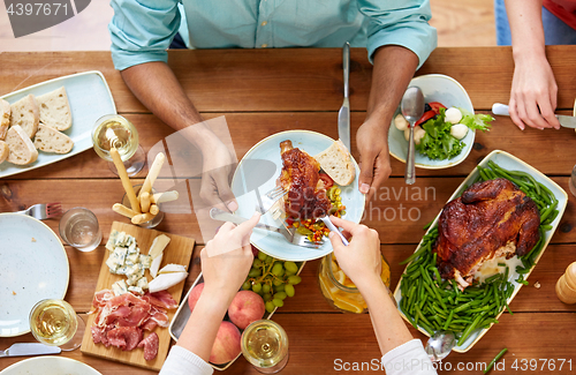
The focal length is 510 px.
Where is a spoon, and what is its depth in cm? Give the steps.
Pixel: (411, 117)
Edges: (409, 184), (412, 87)
Size in the image = √((412 - 409)² + (184 - 87)²) = 97 px
Real size ≈ 18.0 cm
Depth = focal length × real size / size in the image = 510 × 18.0 / 97 = 94.6 cm
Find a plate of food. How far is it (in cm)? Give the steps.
Pixel: (479, 249)
Edges: (424, 332), (535, 169)
Size in the image = √((535 - 424)² + (332 - 169)²) = 197 px
Real size ≈ 35.2 cm
Depth = focal length × real size / size in the image = 510 × 35.2 / 197 = 91.1 cm
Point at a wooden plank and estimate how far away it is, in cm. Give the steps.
Pixel: (108, 278)
Edges: (119, 361), (160, 232)
Size in the image = √((160 - 119)² + (361 - 232)²) = 135 px
Real size ≈ 25.0 cm
Depth = focal length × real size / size in the image = 510 × 25.0 / 135 = 94.4 cm
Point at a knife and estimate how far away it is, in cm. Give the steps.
Pixel: (347, 103)
Edges: (347, 42), (348, 150)
Size in the image = √((348 - 347)² + (150 - 42)²) = 108 px
Real size ≈ 20.7 cm
Depth = focal length × real size / size in the image = 510 × 20.7 / 108 = 97.8 cm
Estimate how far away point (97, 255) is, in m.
0.943
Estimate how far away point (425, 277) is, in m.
0.909
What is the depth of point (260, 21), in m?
0.996
